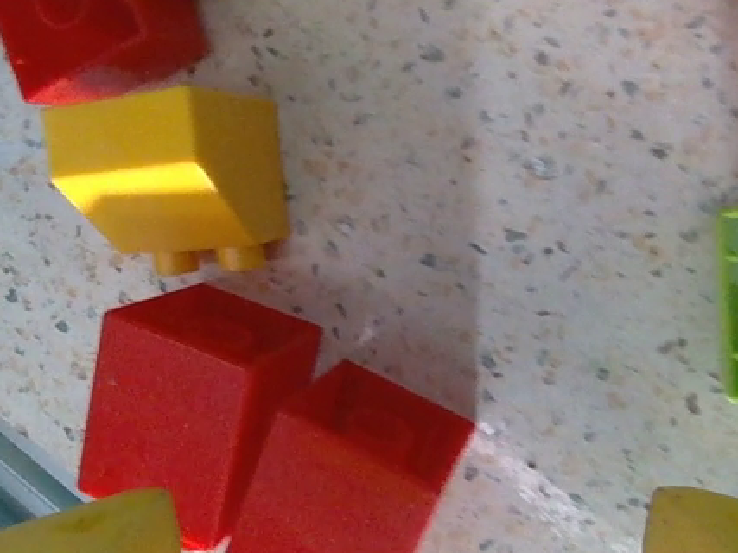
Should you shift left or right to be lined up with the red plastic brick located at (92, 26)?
I'm going with left.
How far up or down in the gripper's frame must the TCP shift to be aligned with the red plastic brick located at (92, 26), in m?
You'd move 0.058 meters up.
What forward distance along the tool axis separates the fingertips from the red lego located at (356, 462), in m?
Around 0.019 meters to go.
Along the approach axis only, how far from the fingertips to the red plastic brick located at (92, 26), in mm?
It's 64 millimeters.
